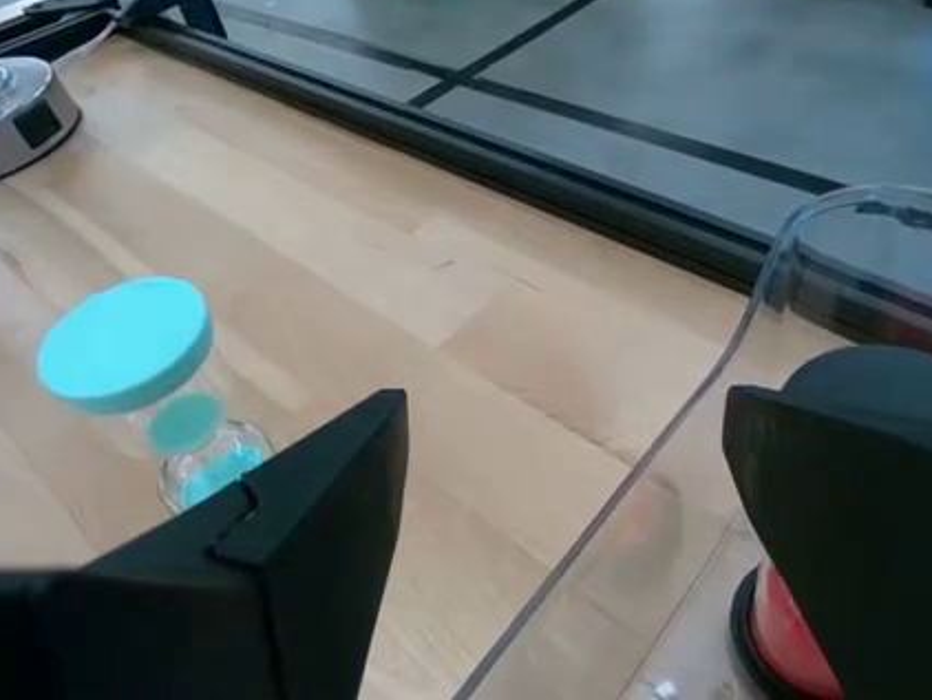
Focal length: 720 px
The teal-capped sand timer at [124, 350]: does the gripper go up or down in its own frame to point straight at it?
down

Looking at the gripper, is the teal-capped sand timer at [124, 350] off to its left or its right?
left

